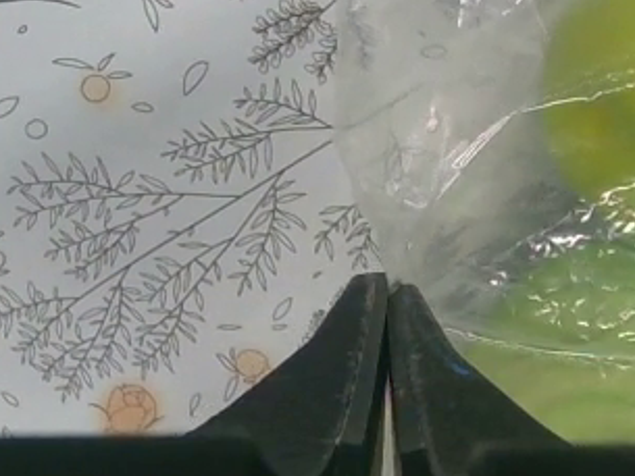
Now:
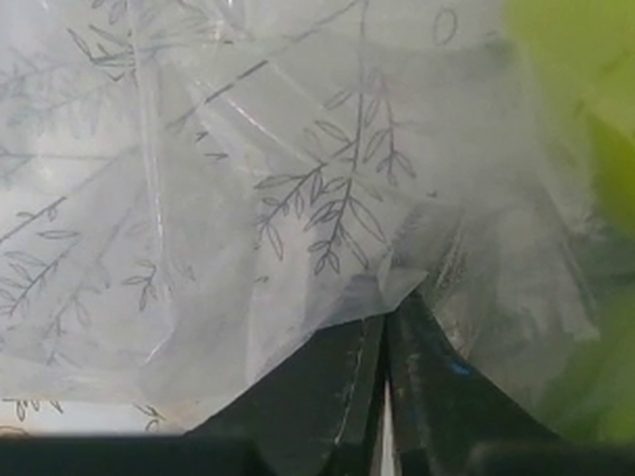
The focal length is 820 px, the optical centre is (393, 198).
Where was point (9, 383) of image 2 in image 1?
[139, 351]
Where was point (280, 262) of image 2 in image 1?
[330, 261]
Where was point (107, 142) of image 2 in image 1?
[233, 186]
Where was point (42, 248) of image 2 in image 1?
[180, 254]
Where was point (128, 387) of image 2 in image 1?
[221, 352]
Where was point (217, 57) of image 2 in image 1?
[306, 137]
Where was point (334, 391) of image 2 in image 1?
on the gripper
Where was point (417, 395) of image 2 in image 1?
on the gripper
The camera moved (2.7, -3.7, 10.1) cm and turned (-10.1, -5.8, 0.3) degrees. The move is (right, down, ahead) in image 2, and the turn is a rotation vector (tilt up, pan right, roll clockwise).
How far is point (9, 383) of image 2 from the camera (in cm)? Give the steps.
Same point in image 1: (139, 351)
Lens distortion: small
Corrected for the turn = (139, 351) rotated by (10.1, 5.8, -0.3) degrees = (232, 204)
Parallax in x = 232 - 9 = 223 px
Pixels from centre = 232 - 393 = -161 px
Depth = (focal length × move right - pixels from centre × move ahead) / parallax = (820 × 2.7 - (-161) × 10.1) / 223 = (2214 - (-1626.1)) / 223 = 3840.1 / 223 = 17.2 cm
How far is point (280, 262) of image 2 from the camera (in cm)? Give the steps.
Same point in image 1: (330, 261)
Lens distortion: small
Corrected for the turn = (330, 261) rotated by (10.1, 5.8, -0.3) degrees = (413, 116)
Parallax in y = 116 - 262 = -146 px
Pixels from centre = 116 - 198 = -82 px
Depth = (focal length × move down - pixels from centre × move ahead) / parallax = (820 × (-3.7) - (-82) × 10.1) / (-146) = (-3034 - (-828.2)) / (-146) = -2205.8 / (-146) = 15.1 cm
